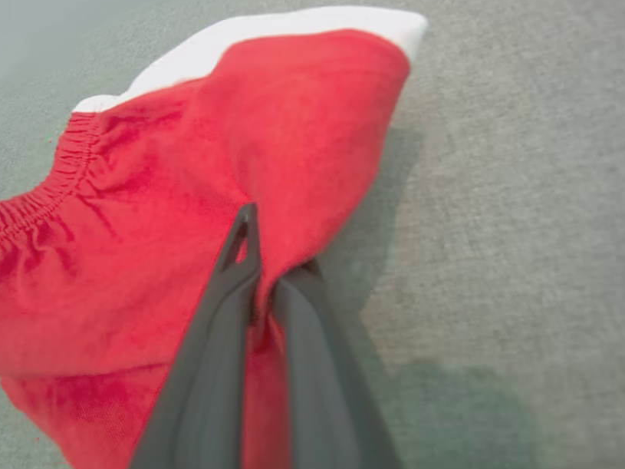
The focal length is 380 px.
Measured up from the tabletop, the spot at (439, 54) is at 0 cm.
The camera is 14 cm above the tabletop.
